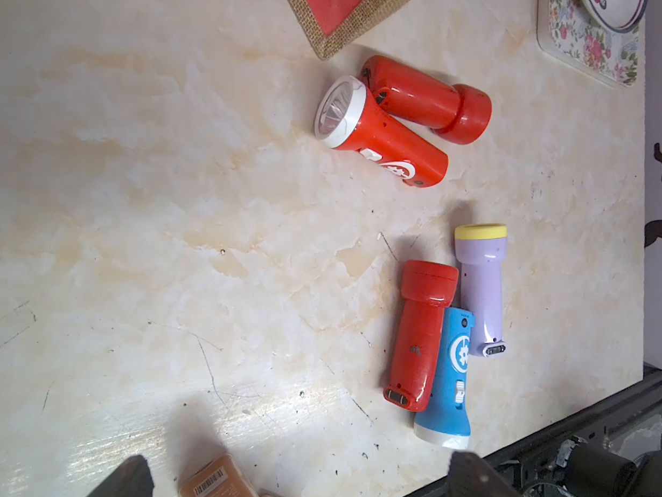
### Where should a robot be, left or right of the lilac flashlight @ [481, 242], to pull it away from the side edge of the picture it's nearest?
left

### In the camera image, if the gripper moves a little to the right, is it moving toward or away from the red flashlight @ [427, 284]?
toward

